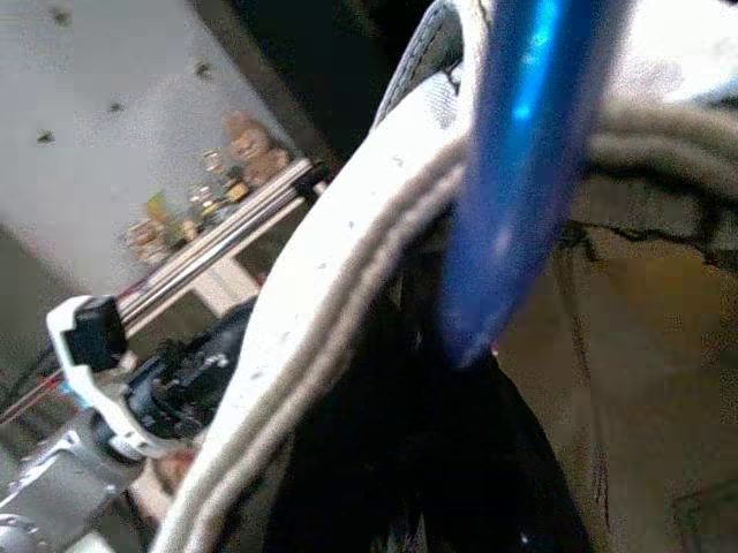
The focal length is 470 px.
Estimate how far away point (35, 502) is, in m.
0.285
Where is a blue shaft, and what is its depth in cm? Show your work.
Position in the image: (520, 151)
Edge pixels: (469, 162), (571, 191)
Span in pixels = sqrt((571 - 469)^2 + (191 - 162)^2) = 106 px
Physical span ≈ 1.3 cm
Distance from the camera = focal length * physical span / span in pixels = 470 * 1.3 / 106 = 5.8 cm
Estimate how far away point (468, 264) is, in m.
0.064
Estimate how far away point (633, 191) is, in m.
0.062
